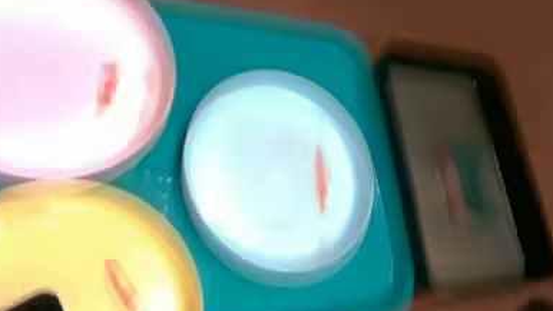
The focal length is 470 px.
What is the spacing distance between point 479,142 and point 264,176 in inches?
11.70

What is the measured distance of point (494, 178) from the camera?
1.824ft

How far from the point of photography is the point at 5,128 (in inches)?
13.71

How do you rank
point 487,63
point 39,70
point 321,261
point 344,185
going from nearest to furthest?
point 39,70
point 321,261
point 344,185
point 487,63

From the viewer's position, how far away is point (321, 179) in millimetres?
448

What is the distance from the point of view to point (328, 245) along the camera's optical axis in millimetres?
428

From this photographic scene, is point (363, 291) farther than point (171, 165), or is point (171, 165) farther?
point (363, 291)

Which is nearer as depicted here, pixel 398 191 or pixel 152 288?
pixel 152 288

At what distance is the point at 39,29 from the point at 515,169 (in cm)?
52.0

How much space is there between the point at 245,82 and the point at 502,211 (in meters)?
0.343

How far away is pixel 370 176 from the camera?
18.12 inches

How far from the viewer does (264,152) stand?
43.2 centimetres

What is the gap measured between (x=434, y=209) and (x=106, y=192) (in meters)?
0.335

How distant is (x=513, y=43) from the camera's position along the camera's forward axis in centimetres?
67.3

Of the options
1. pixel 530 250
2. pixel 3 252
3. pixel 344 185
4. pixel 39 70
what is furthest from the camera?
pixel 530 250

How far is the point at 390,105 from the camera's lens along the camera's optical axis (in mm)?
487

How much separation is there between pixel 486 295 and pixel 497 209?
10.4 centimetres

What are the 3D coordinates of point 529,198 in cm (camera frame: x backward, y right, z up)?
(-53.2, 29.5, -5.0)

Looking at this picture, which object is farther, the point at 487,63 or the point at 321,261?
the point at 487,63

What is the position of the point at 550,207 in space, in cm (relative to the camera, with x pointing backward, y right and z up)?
(-58.9, 35.6, -6.7)

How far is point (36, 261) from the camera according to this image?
1.063 ft

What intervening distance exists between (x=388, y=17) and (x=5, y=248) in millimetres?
474

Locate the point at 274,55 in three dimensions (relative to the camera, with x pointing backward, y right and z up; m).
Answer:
(-0.481, -0.002, 0.104)
